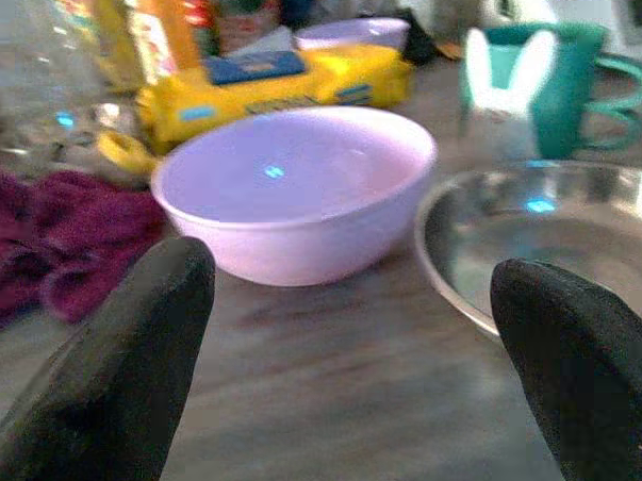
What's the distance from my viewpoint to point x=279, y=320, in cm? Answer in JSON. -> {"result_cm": 18.8}
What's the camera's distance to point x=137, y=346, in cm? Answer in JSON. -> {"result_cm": 6.2}
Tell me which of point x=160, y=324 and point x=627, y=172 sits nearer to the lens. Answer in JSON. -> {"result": "point x=160, y=324"}
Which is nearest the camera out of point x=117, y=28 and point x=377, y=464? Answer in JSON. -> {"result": "point x=377, y=464"}
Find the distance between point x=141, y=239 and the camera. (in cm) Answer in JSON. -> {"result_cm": 23.3}
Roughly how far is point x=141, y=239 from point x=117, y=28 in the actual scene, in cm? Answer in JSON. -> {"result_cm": 40.0}
